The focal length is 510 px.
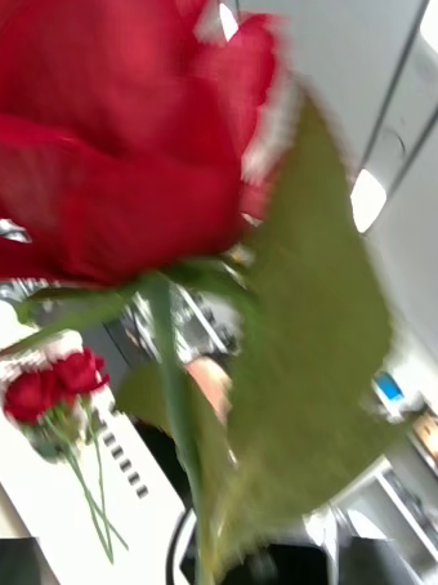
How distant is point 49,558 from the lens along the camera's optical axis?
21.86 inches

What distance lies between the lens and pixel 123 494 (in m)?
0.805

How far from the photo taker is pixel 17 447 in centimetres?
67.3

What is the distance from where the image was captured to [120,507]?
802 millimetres

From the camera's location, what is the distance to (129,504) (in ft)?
2.630

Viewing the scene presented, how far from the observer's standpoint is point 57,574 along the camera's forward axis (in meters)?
0.561

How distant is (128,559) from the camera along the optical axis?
0.743 meters

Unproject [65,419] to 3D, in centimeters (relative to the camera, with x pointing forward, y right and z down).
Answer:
(77.0, -23.9, 19.7)

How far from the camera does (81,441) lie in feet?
2.679

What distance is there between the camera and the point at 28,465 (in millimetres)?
672

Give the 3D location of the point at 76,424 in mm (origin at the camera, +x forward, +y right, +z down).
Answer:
(785, -225, 209)

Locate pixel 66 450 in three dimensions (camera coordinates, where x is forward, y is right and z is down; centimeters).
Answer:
(76.2, -23.5, 24.4)
